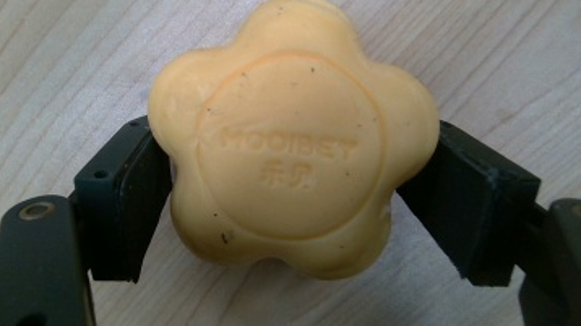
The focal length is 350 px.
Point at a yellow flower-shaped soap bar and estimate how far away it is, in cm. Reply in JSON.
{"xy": [294, 125], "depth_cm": 5.9}
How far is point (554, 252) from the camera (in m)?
0.055
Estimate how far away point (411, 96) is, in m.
0.064
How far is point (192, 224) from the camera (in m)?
0.065
